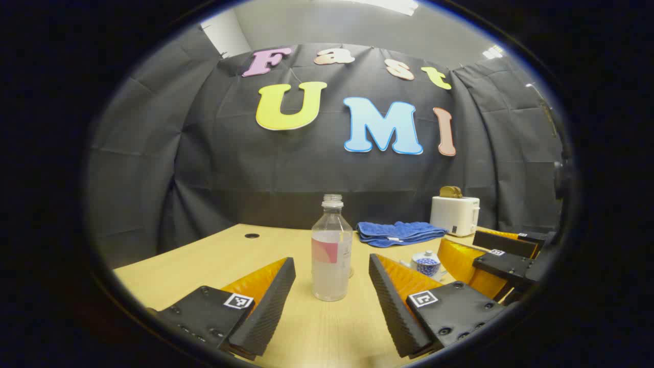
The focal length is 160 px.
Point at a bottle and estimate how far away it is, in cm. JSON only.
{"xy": [332, 229], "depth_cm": 21.8}
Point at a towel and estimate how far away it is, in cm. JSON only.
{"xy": [402, 233], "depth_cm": 52.9}
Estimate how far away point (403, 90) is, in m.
0.648
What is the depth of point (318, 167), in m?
0.629
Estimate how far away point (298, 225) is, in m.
0.628
